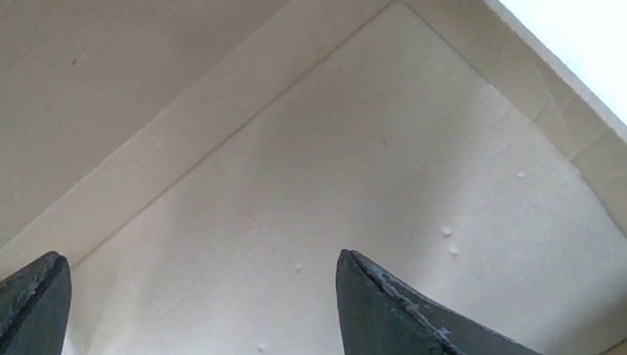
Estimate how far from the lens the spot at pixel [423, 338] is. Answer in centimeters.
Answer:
9.5 centimeters.
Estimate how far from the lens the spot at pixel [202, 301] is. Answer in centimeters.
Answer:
30.1 centimeters.
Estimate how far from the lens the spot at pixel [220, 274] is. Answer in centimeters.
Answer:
30.0 centimeters.
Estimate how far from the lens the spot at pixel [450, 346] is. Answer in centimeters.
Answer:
9.1 centimeters.
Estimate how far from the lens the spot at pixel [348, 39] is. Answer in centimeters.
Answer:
29.9 centimeters.
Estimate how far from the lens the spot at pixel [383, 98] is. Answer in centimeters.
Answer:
29.2 centimeters.
